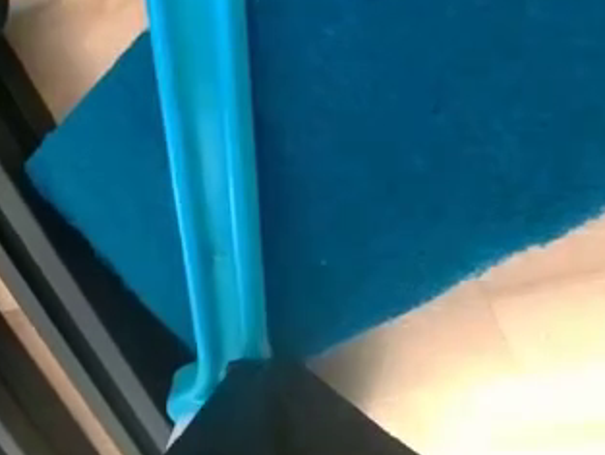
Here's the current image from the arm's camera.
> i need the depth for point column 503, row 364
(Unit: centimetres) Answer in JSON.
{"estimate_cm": 12.3}
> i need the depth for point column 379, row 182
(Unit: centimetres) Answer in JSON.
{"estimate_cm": 10.0}
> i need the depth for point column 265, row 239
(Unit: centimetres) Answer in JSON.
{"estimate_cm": 10.8}
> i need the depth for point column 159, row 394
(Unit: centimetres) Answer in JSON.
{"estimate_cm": 13.1}
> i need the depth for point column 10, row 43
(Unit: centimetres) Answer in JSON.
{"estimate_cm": 11.6}
